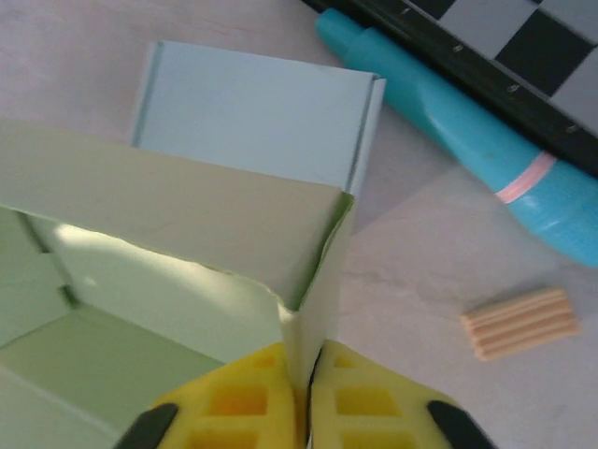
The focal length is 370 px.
Measured along the approach axis, the fingertips are short of the ribbed wooden block at 530,320 by 0.11 metres.
In the left-right direction, the ribbed wooden block at 530,320 is displaced from the claw by 0.14 metres right.
To point right at the light blue box at 297,121, I need to shift 0.00 metres left and 0.03 metres up.
The light blue box at 297,121 sits 0.23 metres from the camera.
